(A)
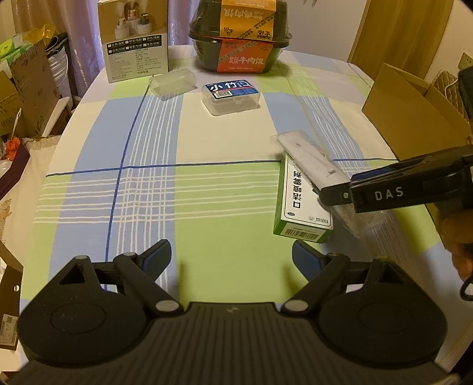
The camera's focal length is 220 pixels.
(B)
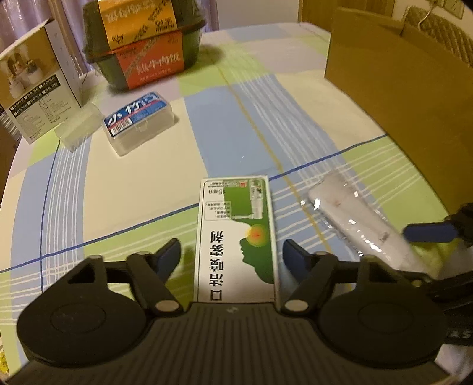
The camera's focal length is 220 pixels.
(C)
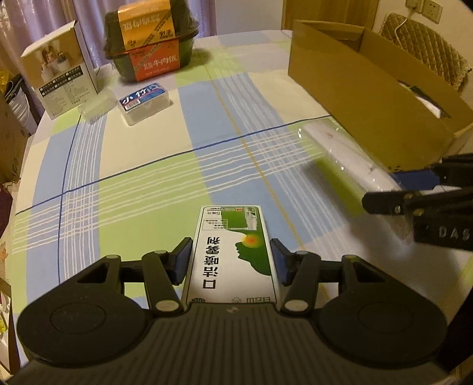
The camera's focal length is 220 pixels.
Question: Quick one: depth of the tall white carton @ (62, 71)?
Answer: approximately 303 millimeters

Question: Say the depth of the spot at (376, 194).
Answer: approximately 144 millimeters

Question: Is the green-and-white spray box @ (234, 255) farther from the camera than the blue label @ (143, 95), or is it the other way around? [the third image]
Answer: the blue label

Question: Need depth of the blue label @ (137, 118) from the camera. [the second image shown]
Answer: approximately 227 millimeters

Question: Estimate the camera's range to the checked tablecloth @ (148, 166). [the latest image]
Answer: approximately 284 millimeters

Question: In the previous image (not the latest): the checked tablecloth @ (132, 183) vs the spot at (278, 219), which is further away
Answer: the checked tablecloth @ (132, 183)

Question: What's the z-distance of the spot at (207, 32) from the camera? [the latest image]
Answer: approximately 1213 millimeters

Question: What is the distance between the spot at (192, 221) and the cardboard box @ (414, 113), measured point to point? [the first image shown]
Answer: approximately 386 millimeters

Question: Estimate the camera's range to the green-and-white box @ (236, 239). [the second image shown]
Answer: approximately 147 millimeters

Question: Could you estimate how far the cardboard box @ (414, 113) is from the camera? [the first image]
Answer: approximately 262 millimeters

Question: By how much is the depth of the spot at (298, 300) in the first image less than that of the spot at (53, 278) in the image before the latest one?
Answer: 95 millimeters

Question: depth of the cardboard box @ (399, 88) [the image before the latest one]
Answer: approximately 182 millimeters

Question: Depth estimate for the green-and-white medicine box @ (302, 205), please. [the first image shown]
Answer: approximately 210 millimeters

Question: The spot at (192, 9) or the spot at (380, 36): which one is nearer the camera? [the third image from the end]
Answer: the spot at (380, 36)

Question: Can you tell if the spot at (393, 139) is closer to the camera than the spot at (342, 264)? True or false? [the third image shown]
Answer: false

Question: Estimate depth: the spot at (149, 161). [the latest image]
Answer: approximately 288 millimeters

